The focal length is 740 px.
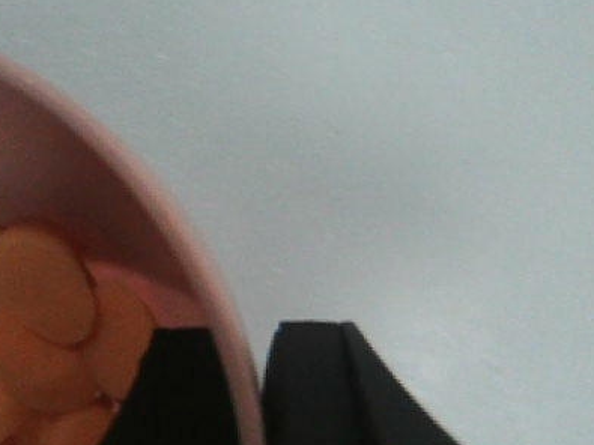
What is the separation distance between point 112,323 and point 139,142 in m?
0.069

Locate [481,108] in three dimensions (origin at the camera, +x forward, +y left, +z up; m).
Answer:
(0.207, -0.051, 0.031)

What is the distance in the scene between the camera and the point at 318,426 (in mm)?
94

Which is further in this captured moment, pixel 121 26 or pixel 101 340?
pixel 121 26

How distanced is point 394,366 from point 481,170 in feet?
0.192

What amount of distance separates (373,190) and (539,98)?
51 mm

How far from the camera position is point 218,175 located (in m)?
0.204

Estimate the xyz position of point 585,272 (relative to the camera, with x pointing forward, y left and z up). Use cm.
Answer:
(20.8, -7.7, -1.3)

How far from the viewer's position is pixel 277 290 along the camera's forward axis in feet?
0.675

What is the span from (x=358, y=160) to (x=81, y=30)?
0.085 m

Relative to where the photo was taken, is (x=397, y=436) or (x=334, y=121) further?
(x=334, y=121)

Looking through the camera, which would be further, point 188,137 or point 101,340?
point 188,137

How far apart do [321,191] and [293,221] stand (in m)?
0.011

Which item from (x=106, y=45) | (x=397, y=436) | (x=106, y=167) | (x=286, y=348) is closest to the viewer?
(x=397, y=436)

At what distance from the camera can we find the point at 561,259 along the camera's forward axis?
0.683ft

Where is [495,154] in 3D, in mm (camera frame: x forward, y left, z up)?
(208, -54, 19)

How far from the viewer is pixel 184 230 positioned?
0.199 meters

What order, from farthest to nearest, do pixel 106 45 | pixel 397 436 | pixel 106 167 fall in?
pixel 106 45
pixel 106 167
pixel 397 436

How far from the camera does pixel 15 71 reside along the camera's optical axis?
0.624 feet

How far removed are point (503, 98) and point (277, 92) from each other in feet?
0.202

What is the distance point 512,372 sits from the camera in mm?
208

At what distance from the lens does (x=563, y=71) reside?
0.208m

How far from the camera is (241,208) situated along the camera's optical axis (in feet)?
0.671
